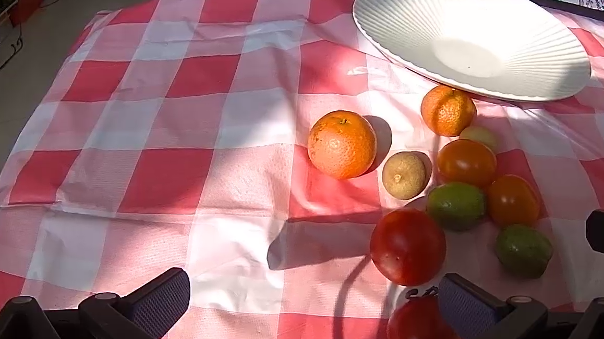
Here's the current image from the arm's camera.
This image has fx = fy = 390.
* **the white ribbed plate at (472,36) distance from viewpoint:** 334 mm
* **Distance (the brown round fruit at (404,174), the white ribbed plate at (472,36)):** 205 mm
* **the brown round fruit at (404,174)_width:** 30 mm
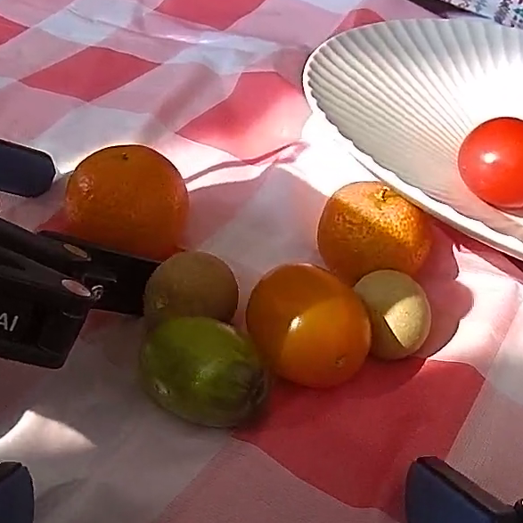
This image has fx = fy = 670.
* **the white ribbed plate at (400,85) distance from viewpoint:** 275 mm
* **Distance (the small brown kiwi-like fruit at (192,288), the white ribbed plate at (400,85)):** 154 mm
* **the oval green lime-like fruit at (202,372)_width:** 35 mm
